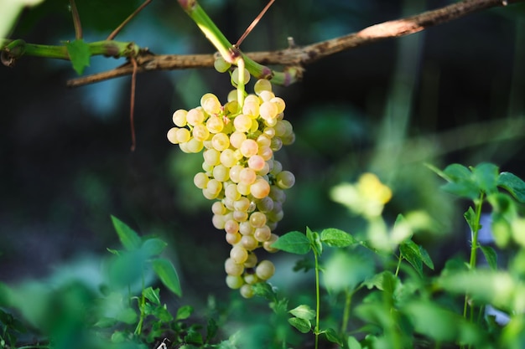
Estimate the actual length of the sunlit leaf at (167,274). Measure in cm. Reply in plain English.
Judging from the image, the sunlit leaf at (167,274) is about 3.4 cm long.
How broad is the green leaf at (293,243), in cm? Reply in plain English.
The real-world width of the green leaf at (293,243) is close to 1.9 cm.
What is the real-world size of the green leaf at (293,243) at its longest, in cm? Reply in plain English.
Physically, the green leaf at (293,243) is about 3.2 cm in length.
